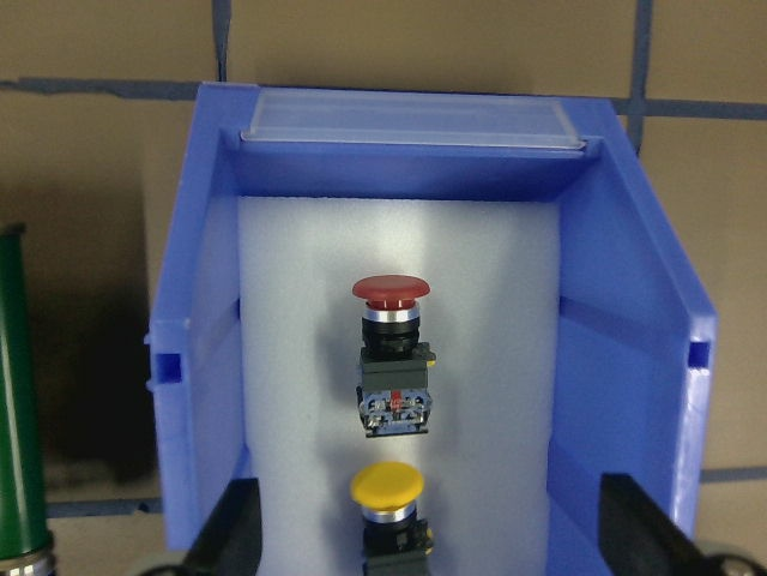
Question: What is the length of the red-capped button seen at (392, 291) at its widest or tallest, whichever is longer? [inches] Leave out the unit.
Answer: 1.5

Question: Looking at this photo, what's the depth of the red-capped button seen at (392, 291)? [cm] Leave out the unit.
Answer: 26.5

